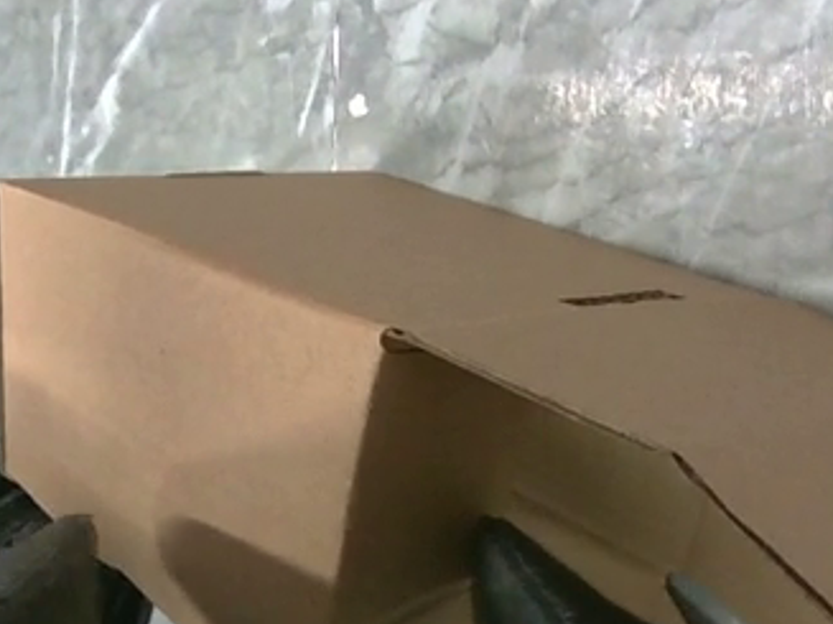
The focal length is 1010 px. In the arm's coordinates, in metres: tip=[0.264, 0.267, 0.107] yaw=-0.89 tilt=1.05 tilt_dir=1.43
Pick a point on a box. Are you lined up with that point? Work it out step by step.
Box: pixel (284, 378)
Spot straight below the gripper: (280, 541)
Offset right in the picture ≈ 0.010 m
Offset up in the picture ≈ 0.027 m
Picture right, in the arm's axes = (cos(yaw), sin(yaw)) = (cos(-0.89), sin(-0.89)) = (0.629, -0.777)
Picture up, in the arm's axes = (-sin(yaw), cos(yaw)) = (0.777, 0.629)
Move = offset right · picture right + offset up · picture up = 0.010 · (0.629, -0.777) + 0.027 · (0.777, 0.629) = (0.027, 0.009) m
New position = tip + move = (0.264, 0.267) + (0.027, 0.009) = (0.291, 0.276) m
Length of the move = √(0.027² + 0.009²) = 0.028 m
Lined up (within 0.02 m)? 0.028 ≥ 0.02, so no
